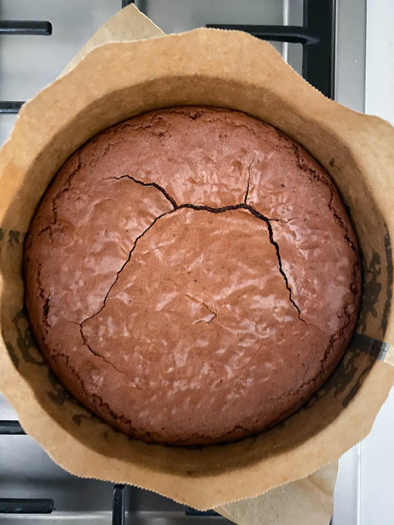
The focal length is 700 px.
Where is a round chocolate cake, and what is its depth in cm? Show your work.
Location: (192, 275)
Opposite edges: (155, 112), (226, 440)
Span in pixels = √((226 − 155)² + (440 − 112)²) = 336 px
True span ≈ 22.0 cm
Distance = focal length × true span / span in pixels = 700 × 22.0 / 336 = 45.8 cm
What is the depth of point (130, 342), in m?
0.456
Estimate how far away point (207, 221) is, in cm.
45.5
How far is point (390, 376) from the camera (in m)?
0.435
